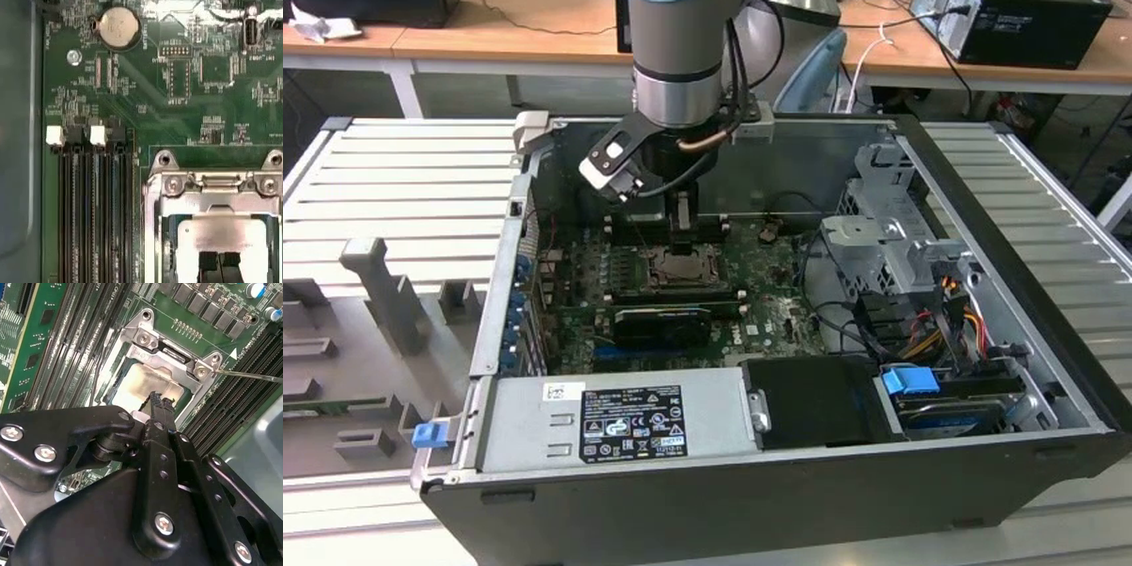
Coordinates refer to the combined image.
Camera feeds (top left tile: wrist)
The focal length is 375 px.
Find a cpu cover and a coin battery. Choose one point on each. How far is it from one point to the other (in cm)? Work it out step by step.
Cpu cover: at (219, 185), depth ≈ 18.1 cm
Coin battery: at (117, 27), depth ≈ 18.4 cm
Gap across the image ≈ 9.2 cm
Depth gap = 18.4 − 18.1 = 0.3 cm
Total distance = √(gap across the image² + depth gap²) = √(9.2² + 0.3²) = 9.2 cm
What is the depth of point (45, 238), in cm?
18.5
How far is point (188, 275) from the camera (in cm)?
17.3
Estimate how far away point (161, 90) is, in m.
0.189
